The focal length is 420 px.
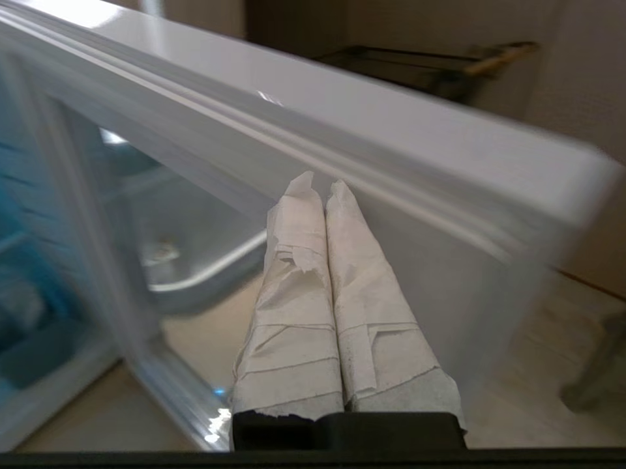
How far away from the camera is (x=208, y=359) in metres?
0.58

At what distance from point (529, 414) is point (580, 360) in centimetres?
34.8

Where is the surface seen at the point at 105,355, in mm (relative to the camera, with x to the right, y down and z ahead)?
(-268, 156, 527)

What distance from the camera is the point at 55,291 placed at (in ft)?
1.67

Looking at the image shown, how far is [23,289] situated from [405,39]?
5.935ft

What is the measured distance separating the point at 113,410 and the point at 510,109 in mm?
1592

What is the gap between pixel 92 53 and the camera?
19.6 cm

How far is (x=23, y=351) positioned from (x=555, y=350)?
182.6 cm

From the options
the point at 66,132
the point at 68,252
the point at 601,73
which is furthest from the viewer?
the point at 601,73

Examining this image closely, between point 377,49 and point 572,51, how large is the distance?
0.81 metres

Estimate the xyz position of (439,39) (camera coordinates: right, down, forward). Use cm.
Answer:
(50.1, -78.5, 173.4)

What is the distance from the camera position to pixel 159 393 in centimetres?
49.5

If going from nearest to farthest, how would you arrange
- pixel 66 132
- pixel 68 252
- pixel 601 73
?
pixel 66 132
pixel 68 252
pixel 601 73

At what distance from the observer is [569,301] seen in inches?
75.08

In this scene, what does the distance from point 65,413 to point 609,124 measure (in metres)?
1.66

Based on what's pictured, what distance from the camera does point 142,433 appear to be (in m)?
0.50

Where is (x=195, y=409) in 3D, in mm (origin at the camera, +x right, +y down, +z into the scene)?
(-131, 194, 461)

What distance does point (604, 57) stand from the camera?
1343 millimetres

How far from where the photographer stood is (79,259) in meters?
0.41

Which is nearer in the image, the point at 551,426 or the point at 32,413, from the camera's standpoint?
the point at 32,413

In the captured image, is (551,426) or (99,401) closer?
(99,401)

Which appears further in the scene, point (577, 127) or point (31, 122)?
point (577, 127)

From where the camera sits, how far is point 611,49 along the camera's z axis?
4.333 ft
